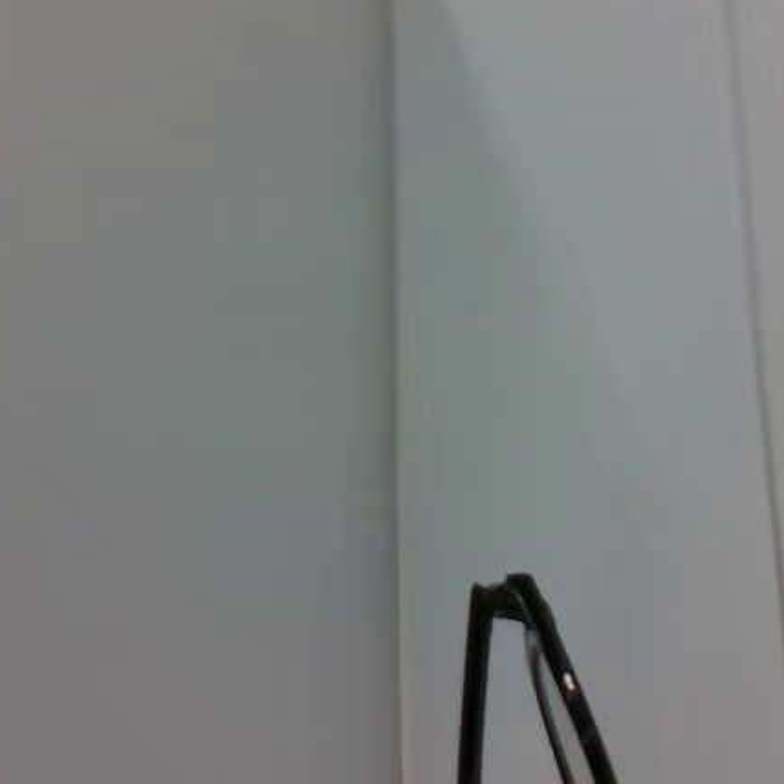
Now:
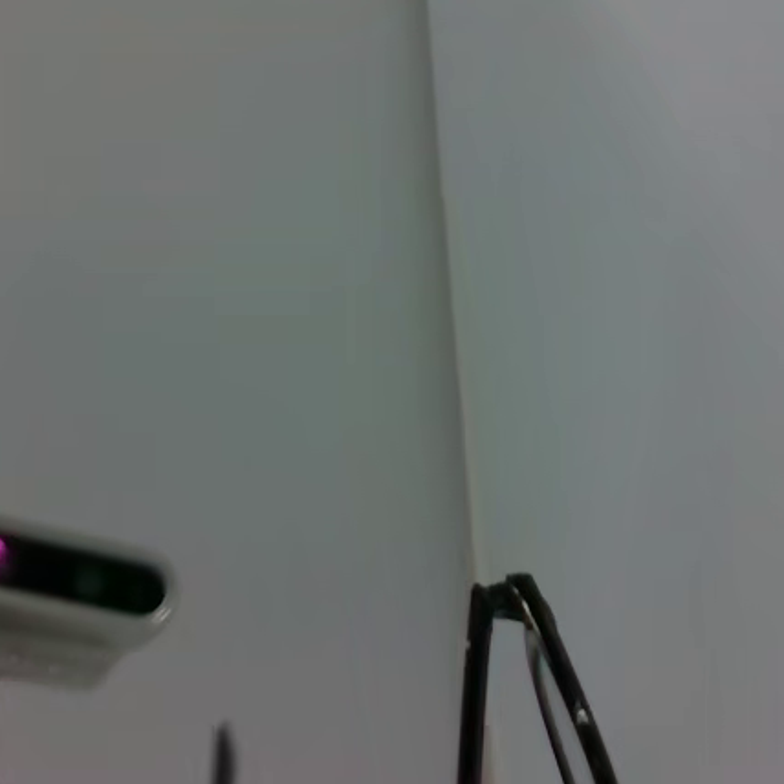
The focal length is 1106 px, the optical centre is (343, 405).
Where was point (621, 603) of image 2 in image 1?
out of view
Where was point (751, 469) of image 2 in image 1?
[671, 693]
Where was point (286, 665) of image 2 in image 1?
out of view
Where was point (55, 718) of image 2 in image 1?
out of view
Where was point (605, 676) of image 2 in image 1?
out of view
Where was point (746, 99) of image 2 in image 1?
[673, 343]
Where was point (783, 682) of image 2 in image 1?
out of view
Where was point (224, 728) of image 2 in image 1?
out of view
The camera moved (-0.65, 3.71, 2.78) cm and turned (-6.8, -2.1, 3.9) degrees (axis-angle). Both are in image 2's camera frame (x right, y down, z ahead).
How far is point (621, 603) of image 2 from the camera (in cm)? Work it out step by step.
In image 1: out of view, so can't triangulate
Depth ~ 68.9 cm
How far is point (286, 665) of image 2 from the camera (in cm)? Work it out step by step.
In image 1: out of view, so can't triangulate
Depth ~ 76.9 cm
